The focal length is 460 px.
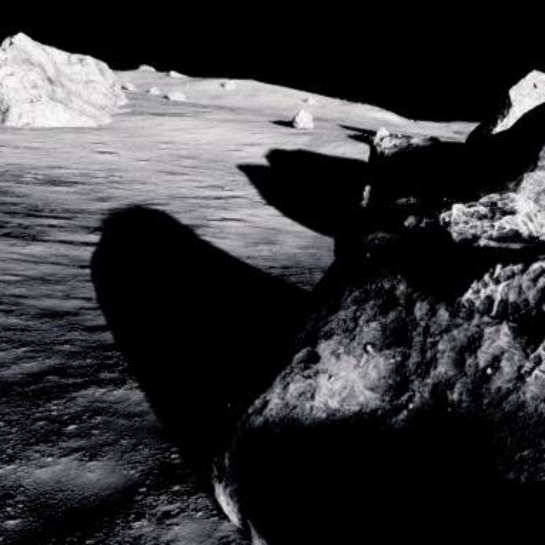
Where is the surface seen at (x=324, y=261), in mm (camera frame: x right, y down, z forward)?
(1958, -421, 16319)

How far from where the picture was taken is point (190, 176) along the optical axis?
29967 mm

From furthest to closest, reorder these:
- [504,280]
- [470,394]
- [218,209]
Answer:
[218,209] > [504,280] > [470,394]

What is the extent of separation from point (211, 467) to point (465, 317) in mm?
2478

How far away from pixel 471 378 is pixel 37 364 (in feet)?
19.5

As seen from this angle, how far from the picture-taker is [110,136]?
37.9 m

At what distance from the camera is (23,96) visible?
39.1 meters

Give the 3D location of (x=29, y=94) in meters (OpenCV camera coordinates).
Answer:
(-19.84, -14.82, 39.45)

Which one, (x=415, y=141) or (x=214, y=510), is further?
(x=415, y=141)

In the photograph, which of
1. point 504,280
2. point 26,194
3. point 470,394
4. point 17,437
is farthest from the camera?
point 26,194

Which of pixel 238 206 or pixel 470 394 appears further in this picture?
pixel 238 206

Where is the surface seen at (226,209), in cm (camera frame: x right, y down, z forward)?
(-230, -340, 2428)

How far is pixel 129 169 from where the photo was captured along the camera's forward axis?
29582 mm

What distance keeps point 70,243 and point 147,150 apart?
840 inches

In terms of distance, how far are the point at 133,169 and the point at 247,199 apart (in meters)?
8.13

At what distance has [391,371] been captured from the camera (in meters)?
3.46

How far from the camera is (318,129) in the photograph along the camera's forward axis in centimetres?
4572

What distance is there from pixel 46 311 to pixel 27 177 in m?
18.2

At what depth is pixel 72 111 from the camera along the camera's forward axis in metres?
40.1

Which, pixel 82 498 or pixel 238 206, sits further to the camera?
pixel 238 206

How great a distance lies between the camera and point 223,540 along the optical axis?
3.69m

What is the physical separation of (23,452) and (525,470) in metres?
4.37

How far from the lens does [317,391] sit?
11.9 ft
